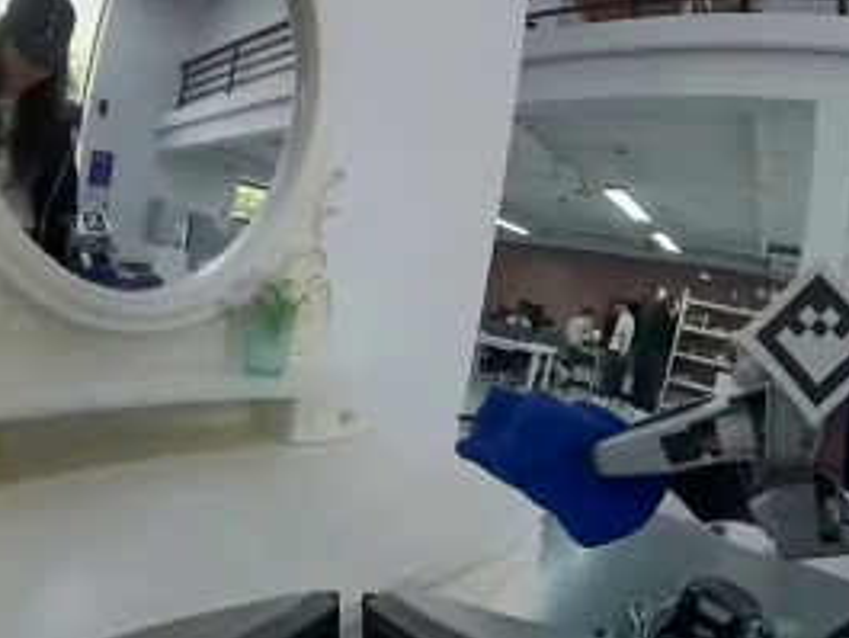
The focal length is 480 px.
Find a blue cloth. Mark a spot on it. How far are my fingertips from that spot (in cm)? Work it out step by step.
Where the fingertips would meet: at (404, 577), depth ~ 11.0 cm
Blue cloth: at (539, 444), depth ~ 31.3 cm
Forward = object depth - fingertip depth = 31.3 - 11.0 = 20.3 cm
Right of the fingertips ~ 10.6 cm
Down from the fingertips ~ 0.7 cm
Straight-line distance = sqrt(forward**2 + right**2 + down**2) = sqrt(20.3**2 + 10.6**2 + 0.7**2) = 22.9 cm
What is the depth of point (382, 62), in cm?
76.3
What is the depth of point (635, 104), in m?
2.60
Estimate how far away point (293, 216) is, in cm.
69.8
